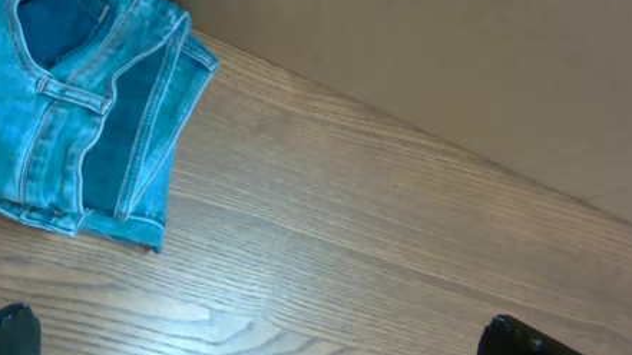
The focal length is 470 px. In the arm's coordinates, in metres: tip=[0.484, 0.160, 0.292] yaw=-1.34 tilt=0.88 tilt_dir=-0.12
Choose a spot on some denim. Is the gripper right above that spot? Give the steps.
Denim: pixel (55, 70)
Spot straight below the gripper: (107, 332)
Gap right in the picture ≈ -0.064 m
Gap up in the picture ≈ 0.172 m
Picture right, in the arm's axes = (cos(yaw), sin(yaw)) = (cos(-1.34), sin(-1.34)) = (0.229, -0.973)
Picture up, in the arm's axes = (-sin(yaw), cos(yaw)) = (0.973, 0.229)
Move = gap right × picture right + gap up × picture up = -0.064 × (0.229, -0.973) + 0.172 × (0.973, 0.229) = (0.153, 0.102) m
Goal = tip + move = (0.484, 0.160) + (0.153, 0.102) = (0.637, 0.262) m
Length of the move = √(0.153² + 0.102²) = 0.184 m
Lined up (within 0.02 m)? 0.184 ≥ 0.02, so no
